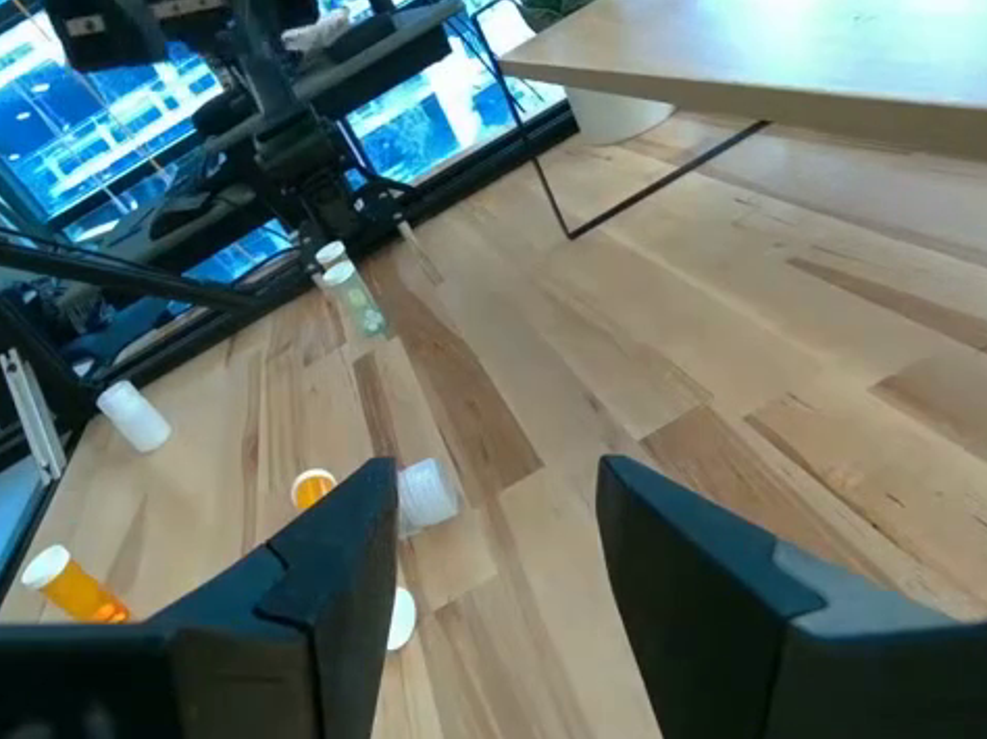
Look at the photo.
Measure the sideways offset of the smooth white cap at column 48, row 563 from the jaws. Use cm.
left by 23.9 cm
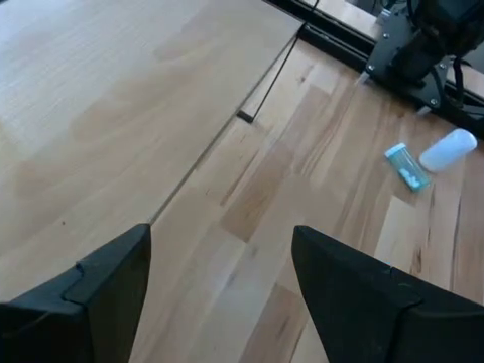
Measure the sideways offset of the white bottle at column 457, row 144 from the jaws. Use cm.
right by 32.1 cm
